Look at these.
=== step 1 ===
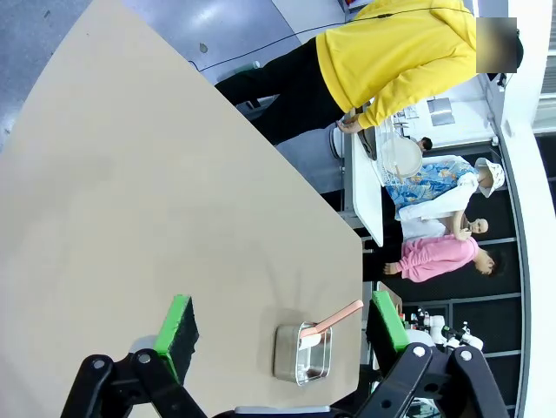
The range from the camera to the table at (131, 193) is 34.2 cm.
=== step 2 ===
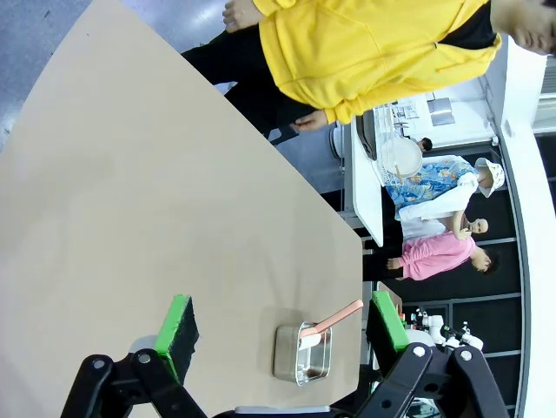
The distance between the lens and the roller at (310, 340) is 61.1 cm.
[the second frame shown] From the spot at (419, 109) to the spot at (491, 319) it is 335.0 cm.
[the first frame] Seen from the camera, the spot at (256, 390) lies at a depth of 50.2 cm.
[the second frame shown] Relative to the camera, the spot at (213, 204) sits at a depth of 47.2 cm.
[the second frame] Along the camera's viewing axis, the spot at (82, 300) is 26.9 cm out.
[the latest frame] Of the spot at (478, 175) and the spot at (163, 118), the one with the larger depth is the spot at (478, 175).
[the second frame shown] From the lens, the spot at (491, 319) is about 381.0 cm away.
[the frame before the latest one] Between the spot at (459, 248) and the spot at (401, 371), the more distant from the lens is the spot at (459, 248).
